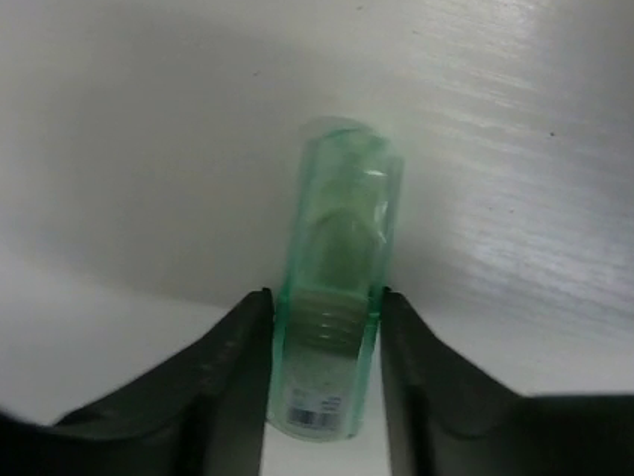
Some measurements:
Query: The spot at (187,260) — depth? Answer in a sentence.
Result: The depth of the spot at (187,260) is 5.8 inches.
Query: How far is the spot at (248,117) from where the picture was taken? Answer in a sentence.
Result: From the lens, the spot at (248,117) is about 5.1 inches away.
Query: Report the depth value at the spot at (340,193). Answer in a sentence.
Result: The range from the camera to the spot at (340,193) is 5.1 inches.
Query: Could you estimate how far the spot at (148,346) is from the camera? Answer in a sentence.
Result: The distance from the camera to the spot at (148,346) is 6.3 inches.
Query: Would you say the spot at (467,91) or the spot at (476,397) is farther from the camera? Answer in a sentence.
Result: Of the pair the spot at (467,91) and the spot at (476,397), the one farther out is the spot at (467,91).
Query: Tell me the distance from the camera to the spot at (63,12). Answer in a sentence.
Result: From the viewpoint of this photo, the spot at (63,12) is 4.8 inches away.
